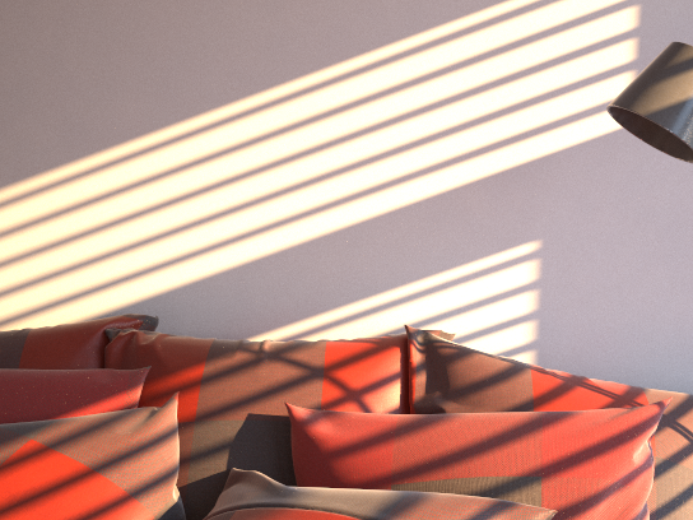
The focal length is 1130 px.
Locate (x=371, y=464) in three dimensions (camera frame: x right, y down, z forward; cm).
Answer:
(5, 38, 209)

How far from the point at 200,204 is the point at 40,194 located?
389mm

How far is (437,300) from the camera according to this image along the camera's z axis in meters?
2.62

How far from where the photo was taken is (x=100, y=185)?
2721 millimetres

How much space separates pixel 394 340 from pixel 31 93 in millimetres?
1051

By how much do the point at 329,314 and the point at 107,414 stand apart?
2.06 feet

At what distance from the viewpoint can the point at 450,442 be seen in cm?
207

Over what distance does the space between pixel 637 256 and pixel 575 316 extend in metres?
0.20

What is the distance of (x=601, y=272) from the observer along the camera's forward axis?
8.39 feet

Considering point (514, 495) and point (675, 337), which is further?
point (675, 337)

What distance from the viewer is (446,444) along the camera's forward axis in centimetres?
207

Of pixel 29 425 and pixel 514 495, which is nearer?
pixel 514 495

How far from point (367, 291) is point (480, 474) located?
2.42 ft

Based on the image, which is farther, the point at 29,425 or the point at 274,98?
the point at 274,98

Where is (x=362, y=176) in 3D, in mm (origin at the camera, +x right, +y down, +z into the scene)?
(38, -192, 2628)

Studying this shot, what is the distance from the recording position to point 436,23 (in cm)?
258

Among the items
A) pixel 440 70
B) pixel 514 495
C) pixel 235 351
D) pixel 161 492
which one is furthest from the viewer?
pixel 440 70

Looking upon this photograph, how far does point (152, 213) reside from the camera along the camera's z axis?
2.71 m

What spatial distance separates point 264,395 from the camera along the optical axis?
91.7 inches

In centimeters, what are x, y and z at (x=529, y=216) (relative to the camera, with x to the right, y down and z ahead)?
(42, -10, 258)

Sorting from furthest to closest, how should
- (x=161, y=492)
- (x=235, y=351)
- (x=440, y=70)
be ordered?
1. (x=440, y=70)
2. (x=235, y=351)
3. (x=161, y=492)

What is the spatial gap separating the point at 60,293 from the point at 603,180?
131cm

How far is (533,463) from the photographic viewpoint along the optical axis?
6.56ft
